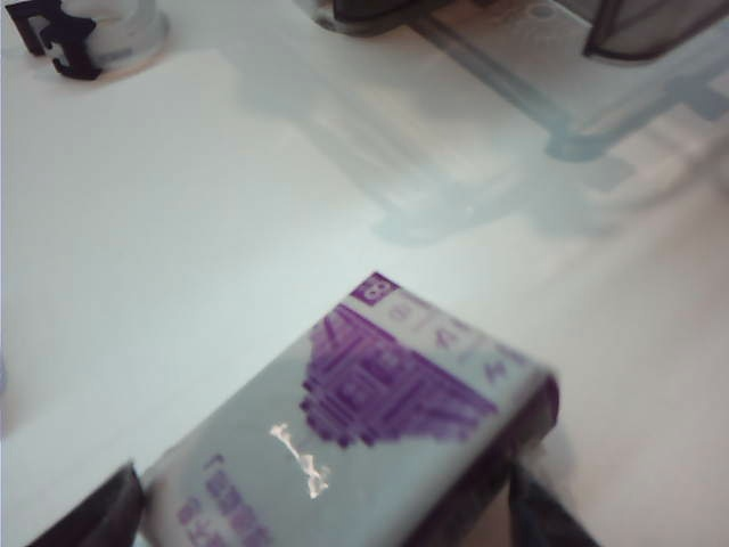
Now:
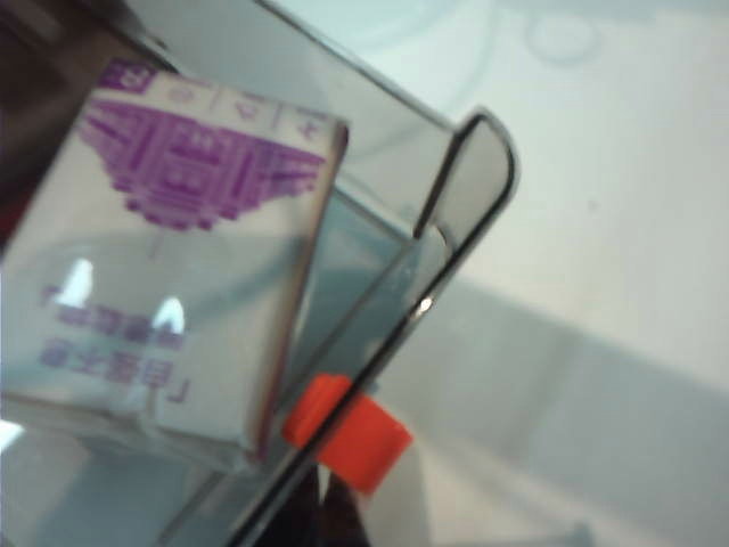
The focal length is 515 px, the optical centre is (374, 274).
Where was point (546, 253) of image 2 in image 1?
out of view
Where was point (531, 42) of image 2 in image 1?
out of view
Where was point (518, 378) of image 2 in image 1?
out of view
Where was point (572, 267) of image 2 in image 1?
out of view
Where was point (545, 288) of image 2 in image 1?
out of view
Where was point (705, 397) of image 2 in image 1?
out of view
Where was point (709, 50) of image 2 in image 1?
out of view
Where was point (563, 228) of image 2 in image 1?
out of view
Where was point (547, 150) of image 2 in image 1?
out of view
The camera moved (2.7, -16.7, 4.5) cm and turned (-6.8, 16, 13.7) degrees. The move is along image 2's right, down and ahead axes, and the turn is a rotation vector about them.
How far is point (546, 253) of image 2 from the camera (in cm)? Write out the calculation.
Match in image 1: out of view, so can't triangulate
Depth by eye ≈ 21.7 cm
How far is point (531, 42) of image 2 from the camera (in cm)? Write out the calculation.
Match in image 1: out of view, so can't triangulate
Depth by eye ≈ 27.3 cm
